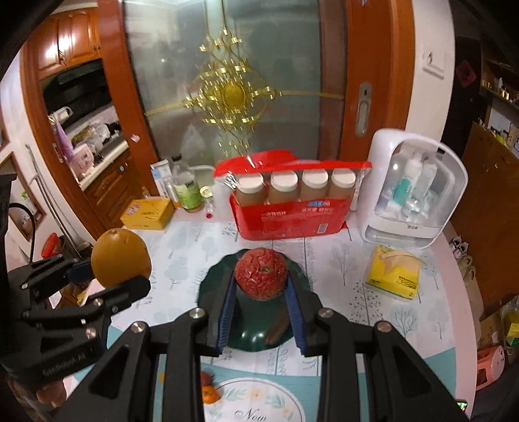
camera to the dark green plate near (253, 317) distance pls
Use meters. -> The camera is 0.375 m from the dark green plate near (253, 317).
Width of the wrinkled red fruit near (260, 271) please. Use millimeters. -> About 29 mm across.
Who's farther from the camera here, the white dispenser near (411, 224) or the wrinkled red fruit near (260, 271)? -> The more distant is the white dispenser.
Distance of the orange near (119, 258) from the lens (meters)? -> It's about 0.117 m away.
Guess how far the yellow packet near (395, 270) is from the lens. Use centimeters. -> Estimated at 34.9 cm.
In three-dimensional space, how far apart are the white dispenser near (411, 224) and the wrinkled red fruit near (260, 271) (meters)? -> My estimate is 0.448 m.
